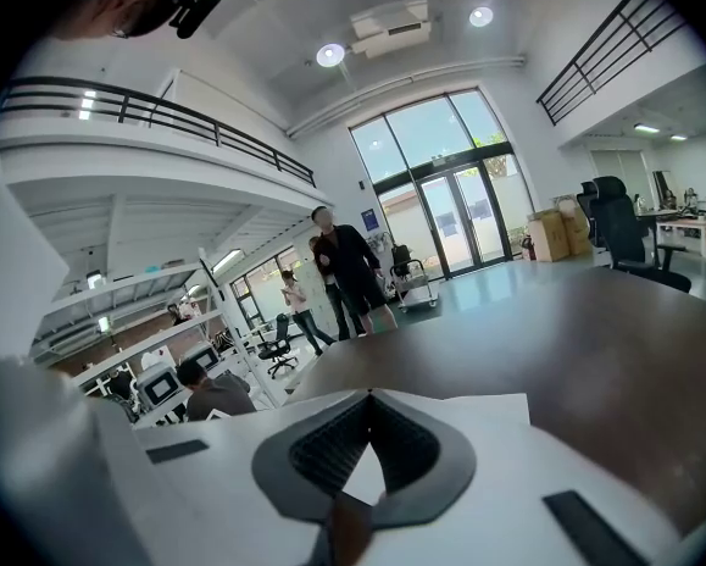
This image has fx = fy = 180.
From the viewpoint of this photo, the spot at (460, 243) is 388 cm away.
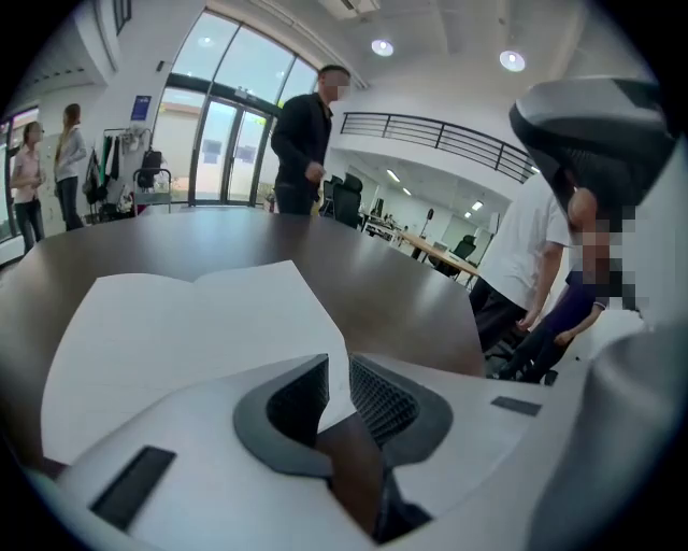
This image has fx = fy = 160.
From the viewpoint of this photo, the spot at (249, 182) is 360 cm away.
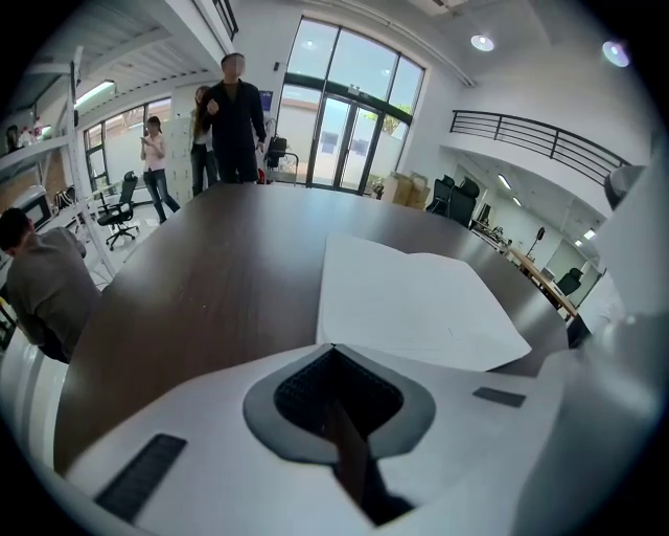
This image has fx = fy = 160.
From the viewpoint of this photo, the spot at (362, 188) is 442 cm away.
